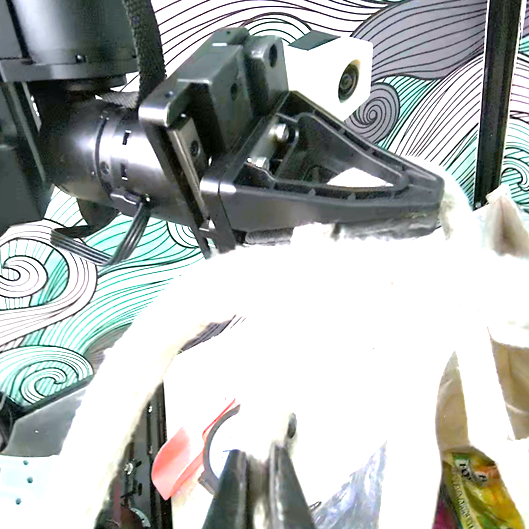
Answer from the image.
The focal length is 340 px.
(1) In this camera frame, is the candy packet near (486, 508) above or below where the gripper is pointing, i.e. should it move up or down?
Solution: down
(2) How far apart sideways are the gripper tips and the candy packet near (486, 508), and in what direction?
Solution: right: 192 mm
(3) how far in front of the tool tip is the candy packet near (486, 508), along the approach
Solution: 104 mm
